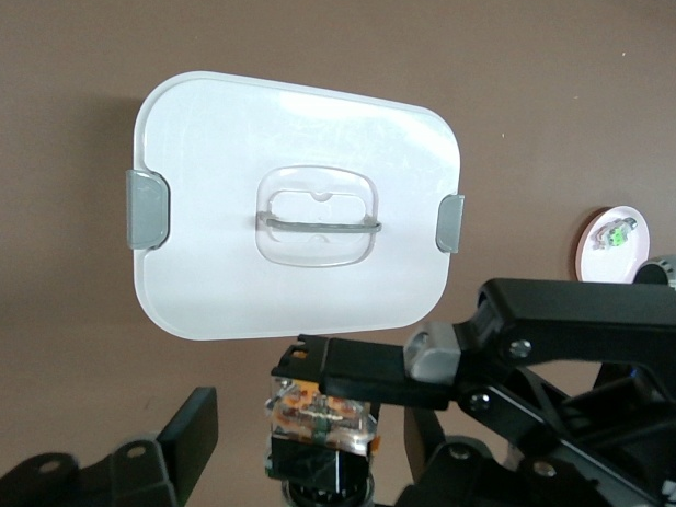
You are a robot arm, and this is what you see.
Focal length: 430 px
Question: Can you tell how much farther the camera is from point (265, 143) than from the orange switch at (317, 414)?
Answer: Roughly 9.5 inches farther from the camera.

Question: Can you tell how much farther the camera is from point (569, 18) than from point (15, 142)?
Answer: Roughly 9.3 inches farther from the camera.

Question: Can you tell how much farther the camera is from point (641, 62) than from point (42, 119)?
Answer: Roughly 12.1 inches farther from the camera.

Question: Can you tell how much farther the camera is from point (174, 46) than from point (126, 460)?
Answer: Roughly 14.4 inches farther from the camera.

